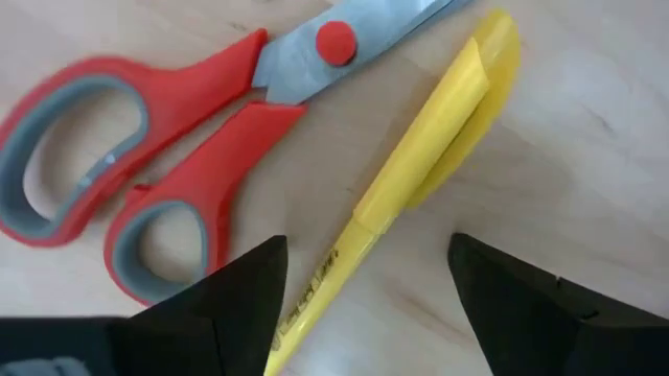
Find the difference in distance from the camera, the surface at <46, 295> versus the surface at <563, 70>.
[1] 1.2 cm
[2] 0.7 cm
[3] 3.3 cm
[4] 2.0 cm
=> 3
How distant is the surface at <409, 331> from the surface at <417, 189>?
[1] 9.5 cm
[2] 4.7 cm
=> 2
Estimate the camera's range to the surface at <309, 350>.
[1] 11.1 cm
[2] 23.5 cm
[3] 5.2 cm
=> 1
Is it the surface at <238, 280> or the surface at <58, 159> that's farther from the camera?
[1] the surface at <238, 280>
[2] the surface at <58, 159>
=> 2
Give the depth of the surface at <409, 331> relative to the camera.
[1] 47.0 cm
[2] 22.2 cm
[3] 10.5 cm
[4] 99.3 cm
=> 3
